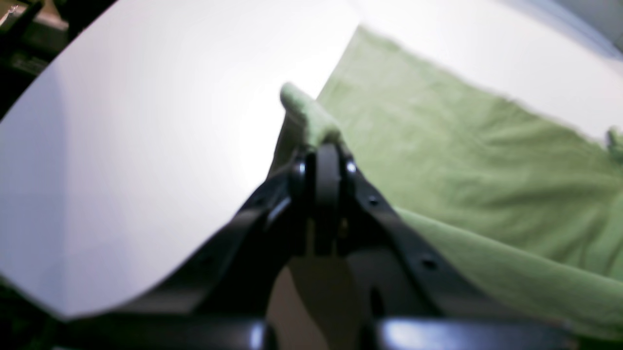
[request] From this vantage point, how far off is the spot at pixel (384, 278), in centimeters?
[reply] 7.2 centimeters
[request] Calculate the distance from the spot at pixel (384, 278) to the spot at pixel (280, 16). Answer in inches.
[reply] 15.6 inches
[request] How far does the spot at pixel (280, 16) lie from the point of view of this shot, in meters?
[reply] 0.368 meters
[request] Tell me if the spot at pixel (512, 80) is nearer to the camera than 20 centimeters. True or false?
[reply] false
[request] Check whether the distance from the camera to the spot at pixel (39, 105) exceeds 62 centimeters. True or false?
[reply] false
